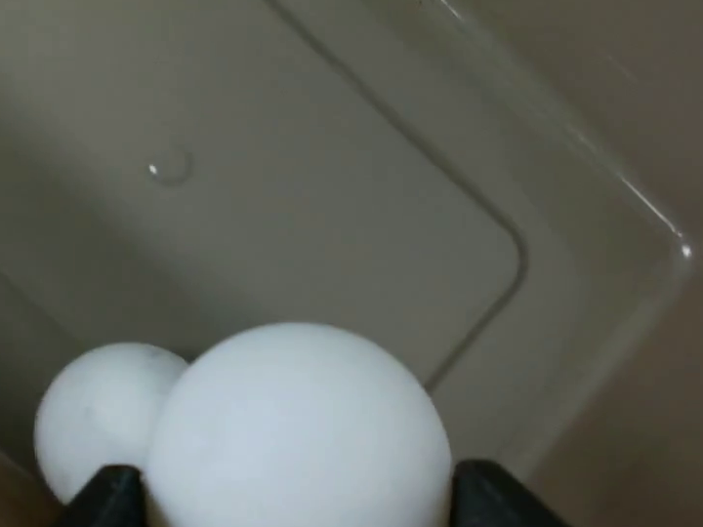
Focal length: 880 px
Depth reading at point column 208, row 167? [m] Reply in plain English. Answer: Close to 0.220 m.
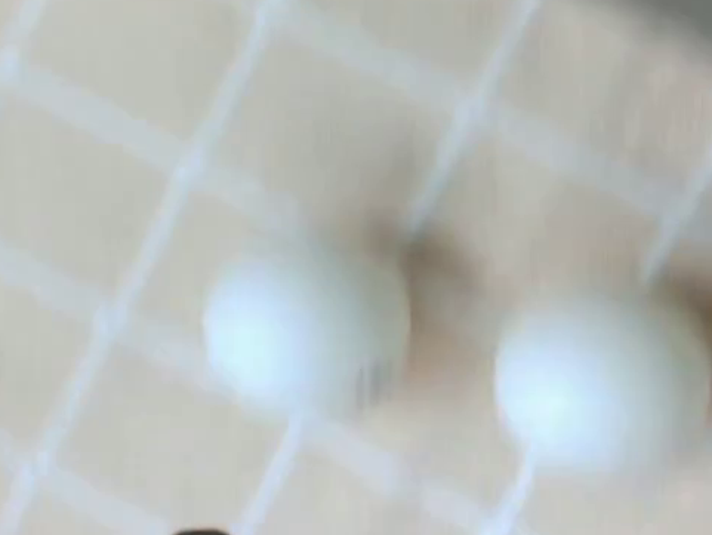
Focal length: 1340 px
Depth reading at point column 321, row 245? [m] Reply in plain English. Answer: Close to 0.264 m.
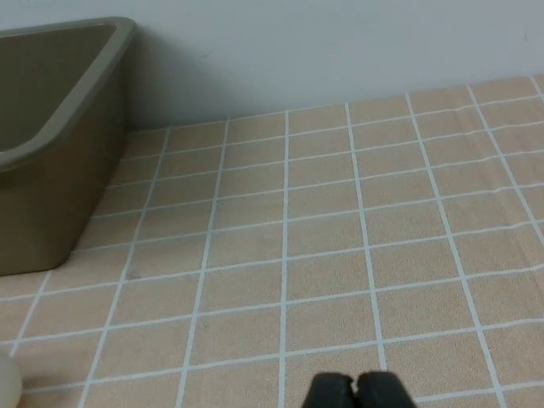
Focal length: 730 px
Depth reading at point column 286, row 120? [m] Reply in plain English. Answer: Close to 0.572 m.
